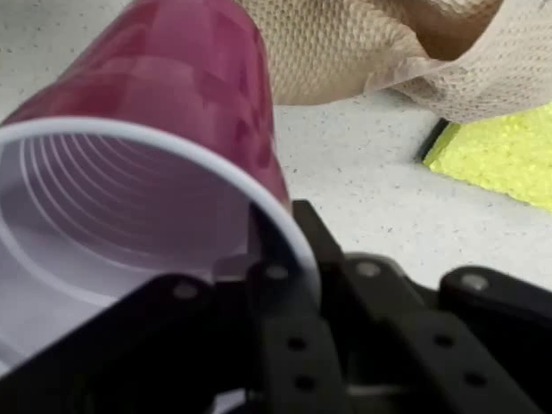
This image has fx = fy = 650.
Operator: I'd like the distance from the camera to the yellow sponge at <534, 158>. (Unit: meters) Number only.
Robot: 0.453
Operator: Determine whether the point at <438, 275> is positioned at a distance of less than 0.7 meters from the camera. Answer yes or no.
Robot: Yes.
